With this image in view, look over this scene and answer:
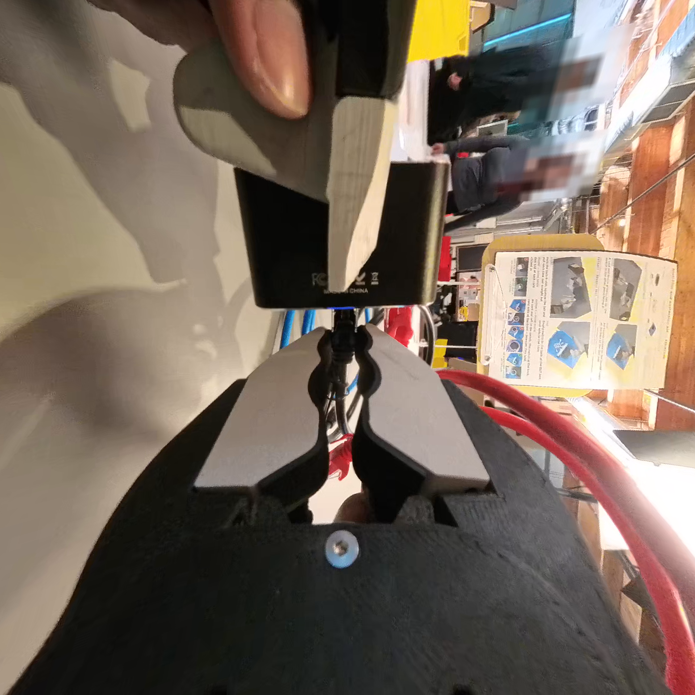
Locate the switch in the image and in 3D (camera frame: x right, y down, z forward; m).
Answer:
[286,240], at (-0.022, -0.039, 0.107)

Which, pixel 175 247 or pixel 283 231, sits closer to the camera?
pixel 283 231

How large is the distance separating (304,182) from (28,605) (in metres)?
0.165

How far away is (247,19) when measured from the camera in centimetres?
6.1

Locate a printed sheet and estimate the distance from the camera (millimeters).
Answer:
(579, 319), 603 millimeters

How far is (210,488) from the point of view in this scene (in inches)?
2.49

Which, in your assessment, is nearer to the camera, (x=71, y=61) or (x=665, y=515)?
(x=71, y=61)

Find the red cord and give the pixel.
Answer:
(601, 470)

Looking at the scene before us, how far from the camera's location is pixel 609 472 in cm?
6.7

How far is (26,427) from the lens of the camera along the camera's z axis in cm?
9.6

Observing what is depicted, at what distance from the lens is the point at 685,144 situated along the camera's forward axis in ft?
10.914

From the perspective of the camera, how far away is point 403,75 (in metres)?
0.066

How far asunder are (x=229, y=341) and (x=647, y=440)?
79.8 cm

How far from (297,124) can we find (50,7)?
10.2 centimetres

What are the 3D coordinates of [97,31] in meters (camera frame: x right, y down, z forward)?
(-0.093, -0.118, 0.109)

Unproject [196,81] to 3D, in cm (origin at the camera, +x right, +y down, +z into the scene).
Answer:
(-3.9, -6.9, 7.6)

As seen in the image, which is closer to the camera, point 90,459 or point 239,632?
point 239,632

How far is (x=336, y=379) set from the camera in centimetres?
13.7

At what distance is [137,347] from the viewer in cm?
12.7

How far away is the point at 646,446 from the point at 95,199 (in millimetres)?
881
